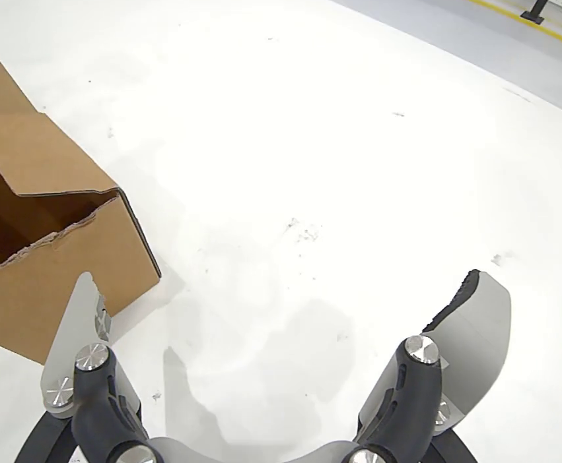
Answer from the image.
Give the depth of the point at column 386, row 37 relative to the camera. 0.395 m
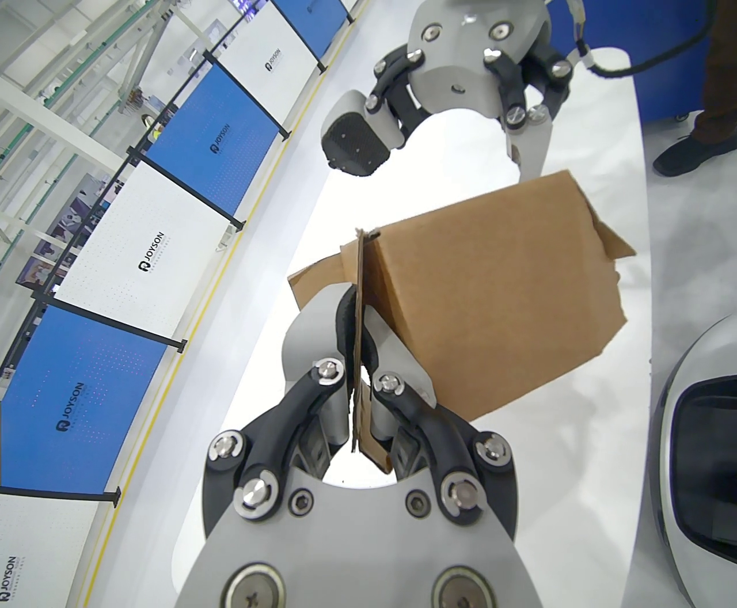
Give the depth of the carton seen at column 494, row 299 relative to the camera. 0.104 m
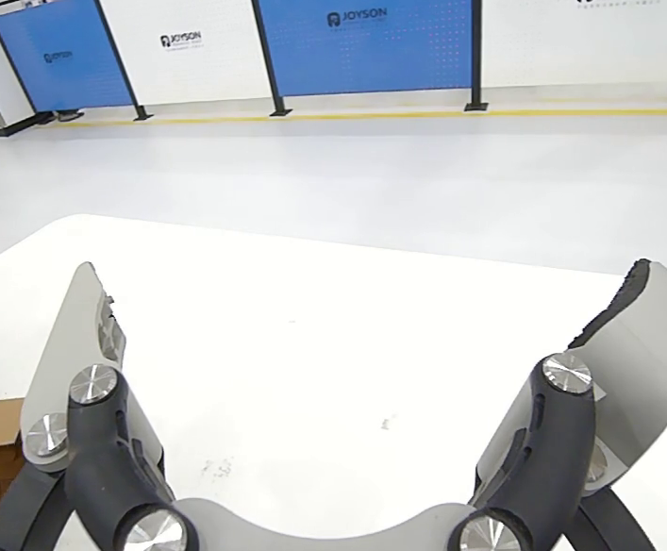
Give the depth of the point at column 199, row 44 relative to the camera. 3.132 m
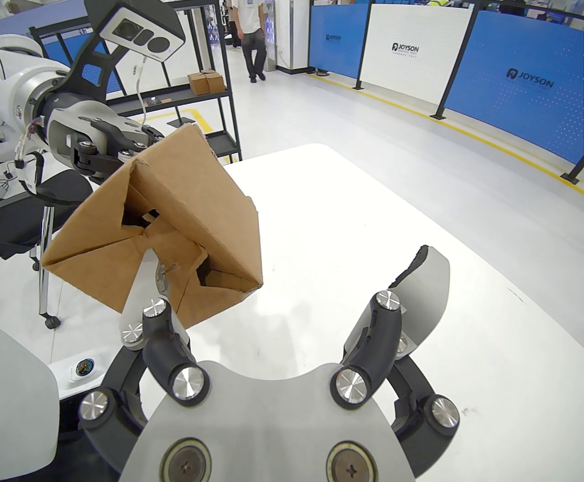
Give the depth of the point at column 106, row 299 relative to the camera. 0.128 m
